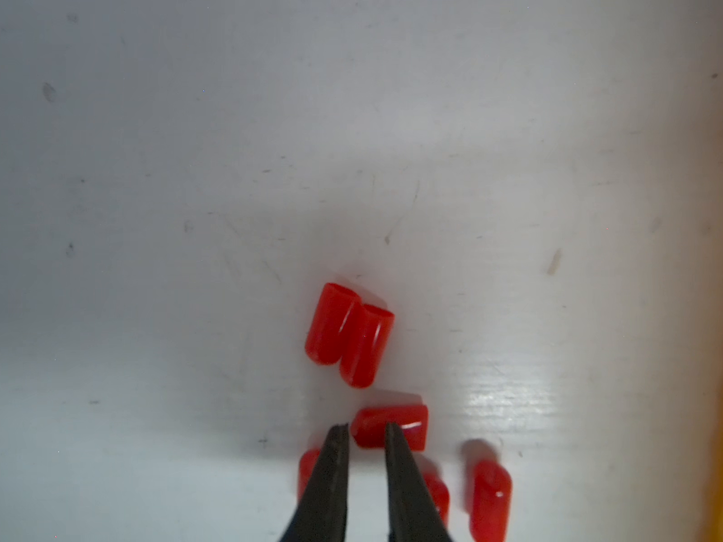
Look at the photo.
Work out how far the surface at (x=147, y=301) is from the surface at (x=379, y=387).
A: 0.08 meters
B: 0.17 meters
A
Quick one: depth of the surface at (x=64, y=29)?
A: 0.14 meters
B: 0.19 meters
C: 0.27 meters
D: 0.10 meters
D
From the camera, how far is the surface at (x=486, y=345)?
A: 0.05 meters
B: 0.02 meters
C: 0.10 meters
C
please estimate depth for the surface at (x=67, y=202)
A: 0.10 meters
B: 0.06 meters
A
I'd like the distance from the camera to the surface at (x=549, y=508).
A: 0.10 meters
B: 0.24 meters
C: 0.16 meters
A
At what distance from the camera does the surface at (x=379, y=387) appear?
A: 0.10 meters
B: 0.17 meters
A
